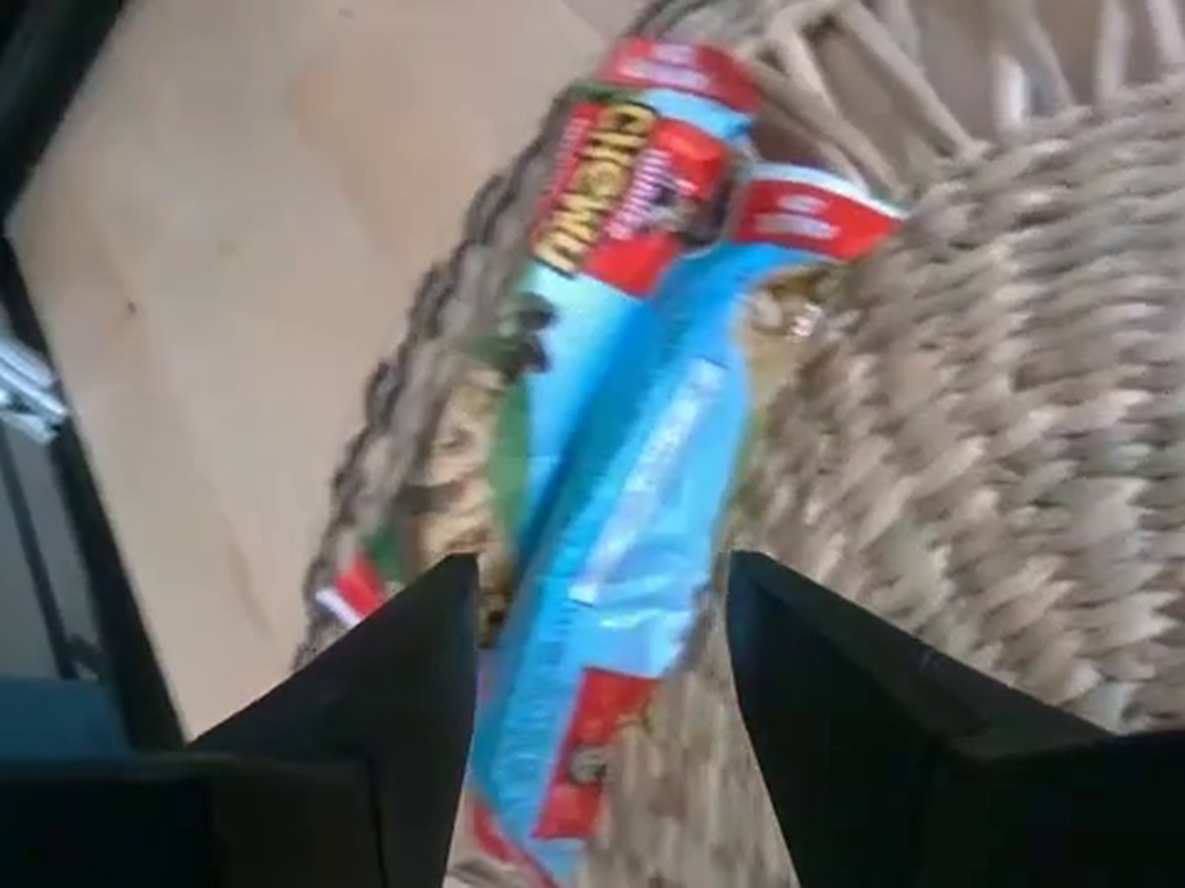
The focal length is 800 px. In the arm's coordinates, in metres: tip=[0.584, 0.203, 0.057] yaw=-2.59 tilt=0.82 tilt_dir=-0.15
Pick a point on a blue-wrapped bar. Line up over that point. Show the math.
Blue-wrapped bar: pixel (650, 556)
Spot straight below the gripper: (706, 576)
Offset right in the picture: about -0.008 m
Offset up in the picture: about 0.004 m
Picture right, in the arm's axes = (cos(yaw), sin(yaw)) = (cos(-2.59), sin(-2.59)) = (-0.852, -0.524)
Picture up, in the arm's axes = (-sin(yaw), cos(yaw)) = (0.524, -0.852)
Move = offset right * picture right + offset up * picture up = -0.008 * (-0.852, -0.524) + 0.004 * (0.524, -0.852) = (0.009, 0.001) m
Goal = tip + move = (0.584, 0.203) + (0.009, 0.001) = (0.593, 0.204) m
Length of the move = sqrt(0.009^2 + 0.001^2) = 0.009 m
Lined up before the move (within 0.02 m)? 0.009 < 0.02, so yes
